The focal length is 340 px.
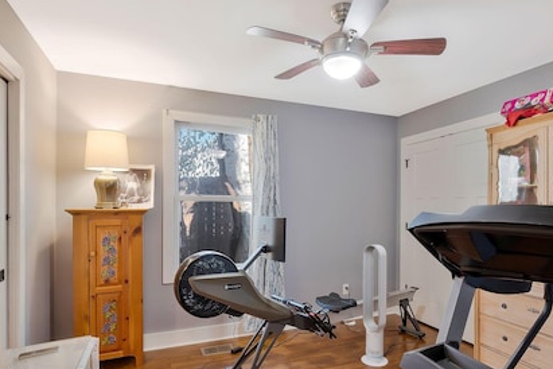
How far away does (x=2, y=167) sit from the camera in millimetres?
2155

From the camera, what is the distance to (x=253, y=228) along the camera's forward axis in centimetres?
339

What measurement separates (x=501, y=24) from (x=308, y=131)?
6.61ft

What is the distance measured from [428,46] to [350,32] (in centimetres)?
43

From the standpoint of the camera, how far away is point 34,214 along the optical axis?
2.47 metres

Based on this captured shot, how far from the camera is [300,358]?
2.82 meters

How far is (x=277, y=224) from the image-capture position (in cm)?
250

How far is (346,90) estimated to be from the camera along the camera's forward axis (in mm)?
3327

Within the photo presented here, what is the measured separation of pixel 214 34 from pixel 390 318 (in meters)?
3.39

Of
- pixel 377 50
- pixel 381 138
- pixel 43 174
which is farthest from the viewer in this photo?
pixel 381 138

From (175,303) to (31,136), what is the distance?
1777mm

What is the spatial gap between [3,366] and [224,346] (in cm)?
219

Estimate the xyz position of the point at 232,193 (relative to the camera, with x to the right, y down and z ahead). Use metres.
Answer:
(-0.44, 0.10, 3.56)

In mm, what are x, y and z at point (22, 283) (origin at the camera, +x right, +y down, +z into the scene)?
(-1572, 626, 2187)

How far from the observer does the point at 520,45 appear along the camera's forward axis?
2.33 metres

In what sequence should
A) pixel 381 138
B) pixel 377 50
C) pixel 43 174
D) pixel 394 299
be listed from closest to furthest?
pixel 377 50 → pixel 43 174 → pixel 394 299 → pixel 381 138

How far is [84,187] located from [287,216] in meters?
1.89

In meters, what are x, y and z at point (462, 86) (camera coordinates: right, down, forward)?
(1.74, -0.90, 3.14)

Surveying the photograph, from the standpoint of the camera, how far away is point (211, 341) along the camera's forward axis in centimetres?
325

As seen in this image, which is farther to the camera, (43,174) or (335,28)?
(43,174)

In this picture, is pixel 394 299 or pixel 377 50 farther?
pixel 394 299

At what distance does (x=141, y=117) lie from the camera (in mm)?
3252

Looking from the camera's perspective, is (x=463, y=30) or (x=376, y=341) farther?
(x=376, y=341)
